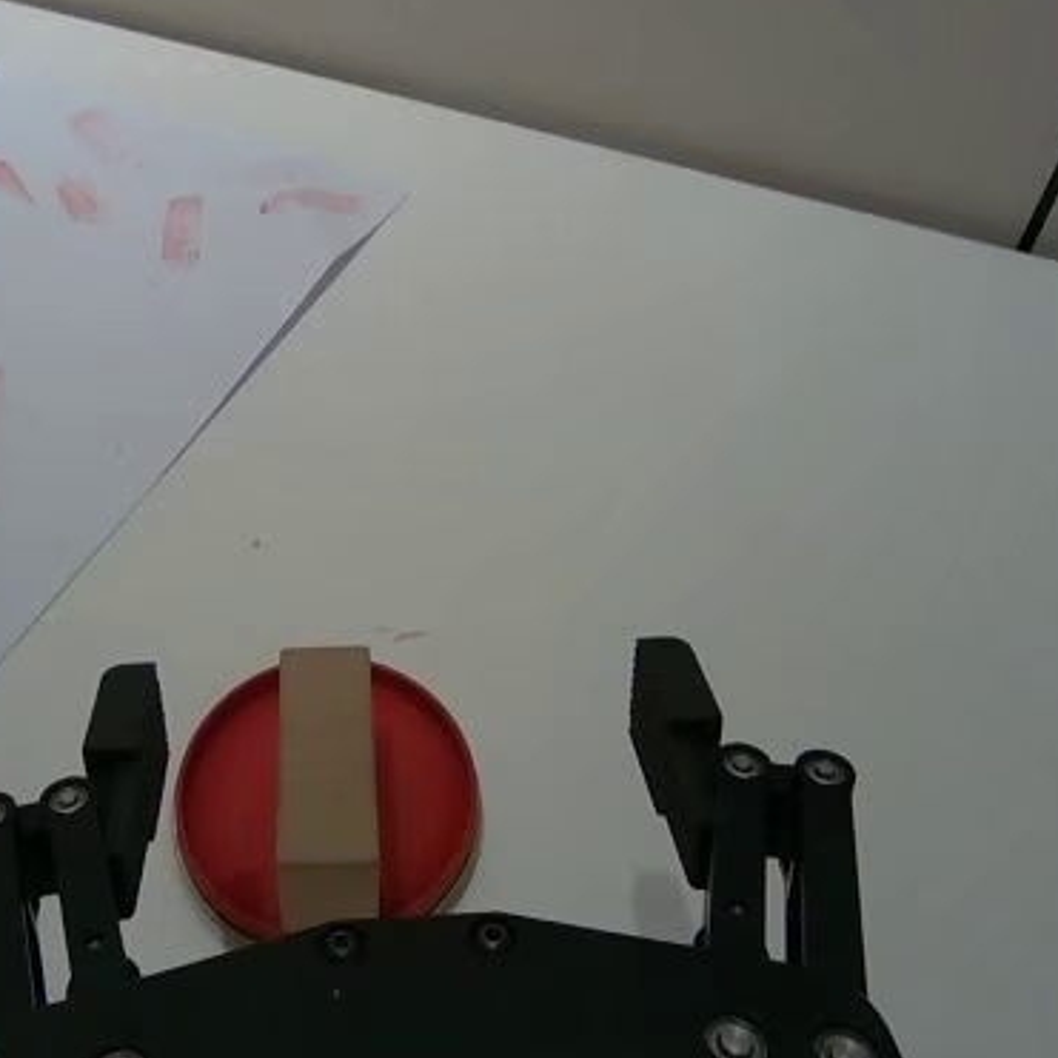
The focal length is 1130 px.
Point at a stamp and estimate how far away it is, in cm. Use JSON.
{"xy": [326, 779], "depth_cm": 20.5}
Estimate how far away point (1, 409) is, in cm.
34.0
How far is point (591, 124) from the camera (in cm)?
43.3
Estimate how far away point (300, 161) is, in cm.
42.5
